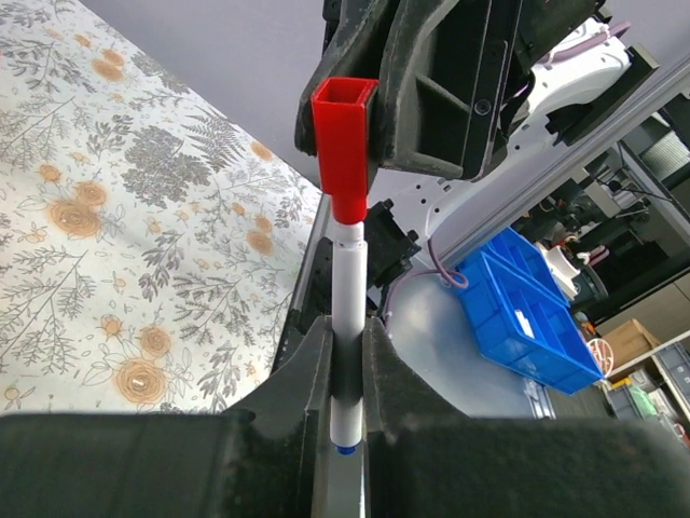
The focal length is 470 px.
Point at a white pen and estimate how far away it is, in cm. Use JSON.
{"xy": [349, 292], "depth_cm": 12.0}
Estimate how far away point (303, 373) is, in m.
0.09
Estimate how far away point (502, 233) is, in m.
1.15
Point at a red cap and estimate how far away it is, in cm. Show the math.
Pixel: (342, 146)
Opposite edges: (316, 148), (366, 152)
Size in pixels = √((366 - 316)² + (152 - 148)²) = 50 px
Actual size ≈ 1.1 cm
Depth = focal length × actual size / size in pixels = 470 × 1.1 / 50 = 10.3 cm
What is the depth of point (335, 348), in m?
0.12
